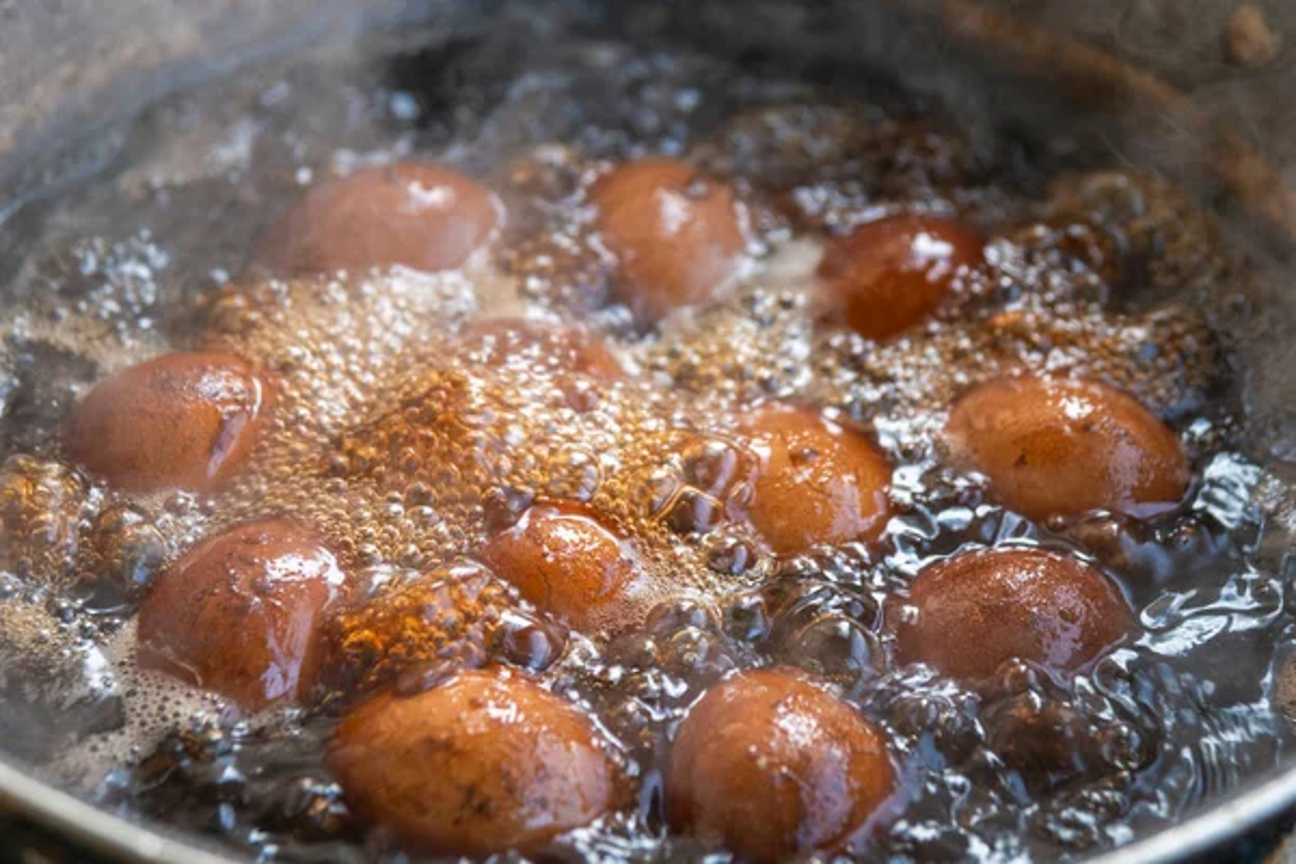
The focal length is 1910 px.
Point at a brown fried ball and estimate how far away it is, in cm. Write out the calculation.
Position in the image: (474, 765)
Endpoints: (329, 757), (616, 774)
Apparent size = √((616 − 329)² + (774 − 757)²) = 288 px
Real size ≈ 5.4 cm
Distance from the camera = focal length × real size ÷ apparent size = 1910 × 5.4 ÷ 288 = 35.8 cm
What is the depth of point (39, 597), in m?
0.410
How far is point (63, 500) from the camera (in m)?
0.422
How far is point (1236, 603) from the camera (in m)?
0.419
